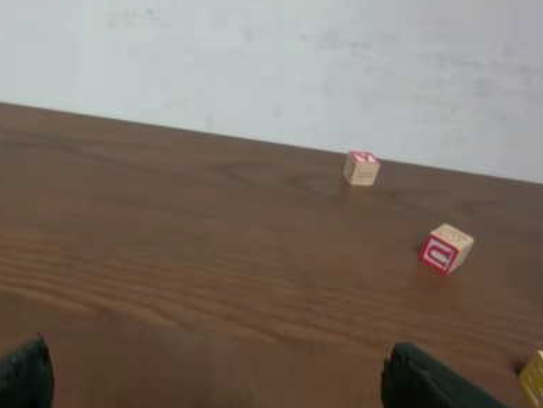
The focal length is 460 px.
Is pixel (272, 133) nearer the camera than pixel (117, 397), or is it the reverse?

pixel (117, 397)

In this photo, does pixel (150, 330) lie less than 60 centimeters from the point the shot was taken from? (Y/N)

Y

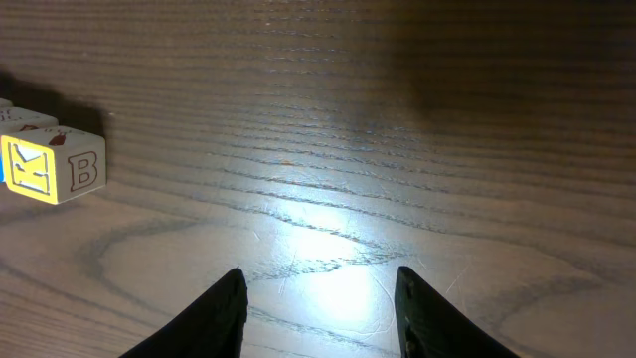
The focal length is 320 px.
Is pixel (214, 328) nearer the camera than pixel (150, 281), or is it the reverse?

pixel (214, 328)

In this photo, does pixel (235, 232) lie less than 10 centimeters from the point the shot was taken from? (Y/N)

N

